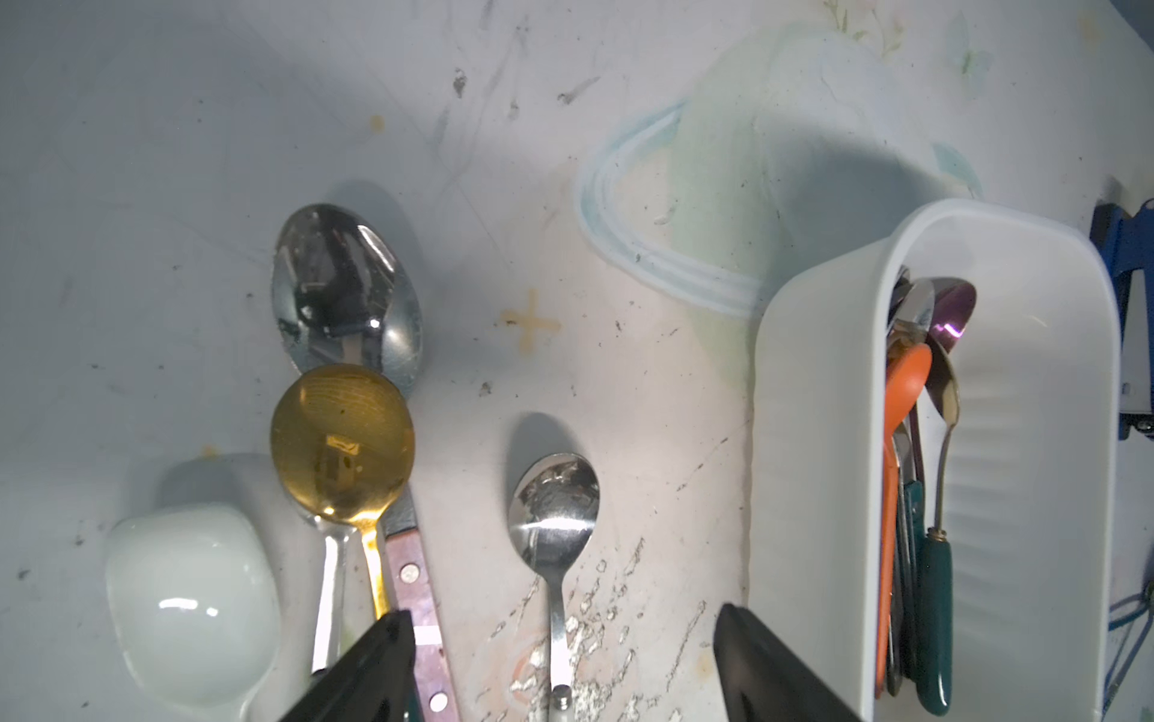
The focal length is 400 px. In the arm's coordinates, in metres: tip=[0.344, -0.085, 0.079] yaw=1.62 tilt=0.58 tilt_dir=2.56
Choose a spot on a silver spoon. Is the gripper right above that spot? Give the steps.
Silver spoon: pixel (555, 505)
Where the gripper would land: (510, 528)
Gap right in the picture ≈ 0.012 m
Gap up in the picture ≈ 0.009 m
Picture right, in the arm's axes = (cos(yaw), sin(yaw)) = (cos(1.62), sin(1.62)) = (-0.049, 0.999)
Picture up, in the arm's axes = (-sin(yaw), cos(yaw)) = (-0.999, -0.049)
Move = gap right × picture right + gap up × picture up = 0.012 × (-0.049, 0.999) + 0.009 × (-0.999, -0.049) = (-0.010, 0.012) m
Goal = tip + move = (0.344, -0.085) + (-0.010, 0.012) = (0.334, -0.073) m
Distance to move = √((-0.010)² + 0.012²) = 0.016 m
Lined up (within 0.02 m)? 0.016 < 0.02, so yes
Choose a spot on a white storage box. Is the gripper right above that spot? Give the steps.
White storage box: pixel (1035, 354)
Where the gripper would land: (510, 528)
Gap right in the picture ≈ 0.258 m
Gap up in the picture ≈ 0.062 m
Picture right, in the arm's axes = (cos(yaw), sin(yaw)) = (cos(1.62), sin(1.62)) = (-0.049, 0.999)
Picture up, in the arm's axes = (-sin(yaw), cos(yaw)) = (-0.999, -0.049)
Move = gap right × picture right + gap up × picture up = 0.258 × (-0.049, 0.999) + 0.062 × (-0.999, -0.049) = (-0.075, 0.255) m
Goal = tip + move = (0.344, -0.085) + (-0.075, 0.255) = (0.269, 0.170) m
Distance to move = √((-0.075)² + 0.255²) = 0.266 m
Lined up (within 0.02 m)? 0.266 ≥ 0.02, so no
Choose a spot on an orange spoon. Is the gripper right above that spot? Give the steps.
Orange spoon: pixel (907, 374)
Where the gripper would land: (510, 528)
Gap right in the picture ≈ 0.184 m
Gap up in the picture ≈ 0.053 m
Picture right, in the arm's axes = (cos(yaw), sin(yaw)) = (cos(1.62), sin(1.62)) = (-0.049, 0.999)
Picture up, in the arm's axes = (-sin(yaw), cos(yaw)) = (-0.999, -0.049)
Move = gap right × picture right + gap up × picture up = 0.184 × (-0.049, 0.999) + 0.053 × (-0.999, -0.049) = (-0.062, 0.181) m
Goal = tip + move = (0.344, -0.085) + (-0.062, 0.181) = (0.282, 0.096) m
Distance to move = √((-0.062)² + 0.181²) = 0.191 m
Lined up (within 0.02 m)? 0.191 ≥ 0.02, so no
